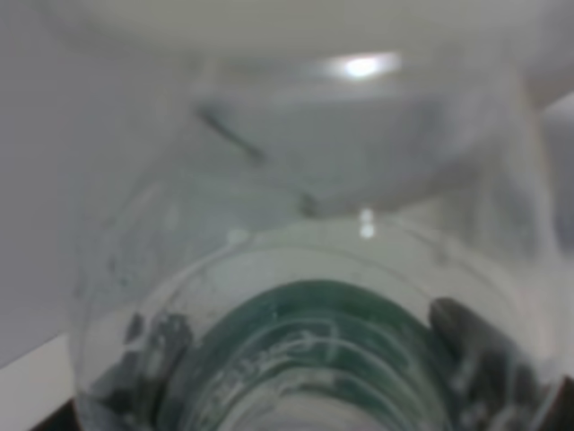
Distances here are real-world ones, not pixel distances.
> How far are the point at (x=27, y=214) and the point at (x=29, y=182) from each other? Roughly is fine. Use a full sentence.
In the real scene, the point at (x=27, y=214) and the point at (x=29, y=182) are separated by 2 centimetres, point to point.
> How far are the point at (x=23, y=175) and the point at (x=18, y=224) from each other? Roughly is fine. Use a full sentence.
In the real scene, the point at (x=23, y=175) and the point at (x=18, y=224) are separated by 3 centimetres, point to point.
> From the camera, how far is the point at (x=29, y=182)? Roughly is fine. Use a full sentence.
In this image, the depth of the point at (x=29, y=182) is roughly 32 centimetres.
> What is the distance between the camera and the point at (x=18, y=231)? Roughly is fine. Use a full sentence.
The point at (x=18, y=231) lies at roughly 32 centimetres from the camera.
> Give the depth of the point at (x=23, y=175) relative to the camera. Roughly is fine. Use a full sentence.
The point at (x=23, y=175) lies at roughly 32 centimetres from the camera.
